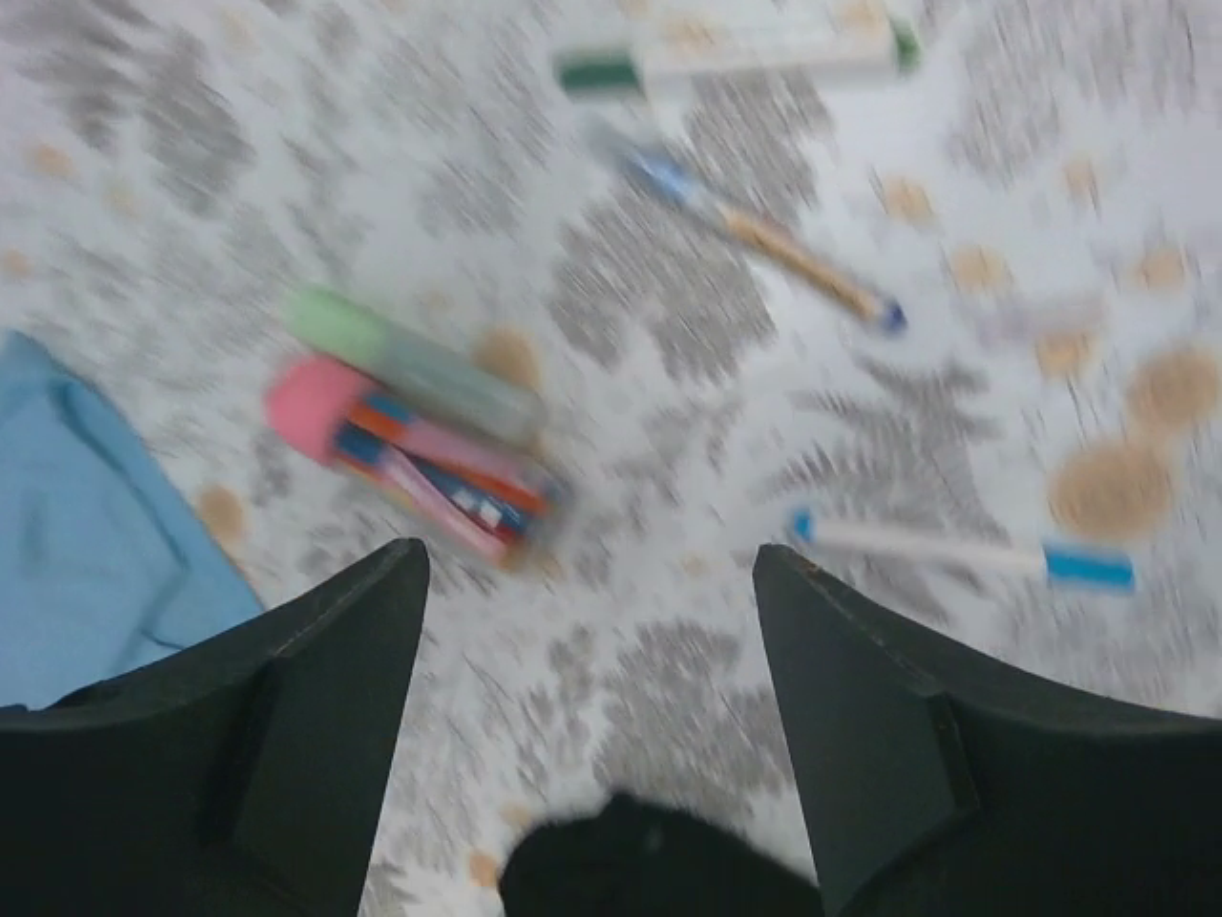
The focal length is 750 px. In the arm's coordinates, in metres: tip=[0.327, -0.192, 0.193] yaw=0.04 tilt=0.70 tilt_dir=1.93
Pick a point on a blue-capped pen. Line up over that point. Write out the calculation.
Blue-capped pen: pixel (1066, 564)
Spot straight below the gripper: (699, 423)
Offset right in the picture ≈ 0.142 m
Offset up in the picture ≈ -0.049 m
Picture right, in the arm's axes = (cos(yaw), sin(yaw)) = (cos(0.04), sin(0.04)) = (0.999, 0.040)
Picture up, in the arm's axes = (-sin(yaw), cos(yaw)) = (-0.040, 0.999)
Move = offset right × picture right + offset up × picture up = 0.142 × (0.999, 0.040) + (-0.049) × (-0.040, 0.999) = (0.144, -0.043) m
Goal = tip + move = (0.327, -0.192) + (0.144, -0.043) = (0.471, -0.235) m
Length of the move = √(0.144² + (-0.043)²) = 0.150 m
Lined up already (within 0.02 m)? 0.150 ≥ 0.02, so no
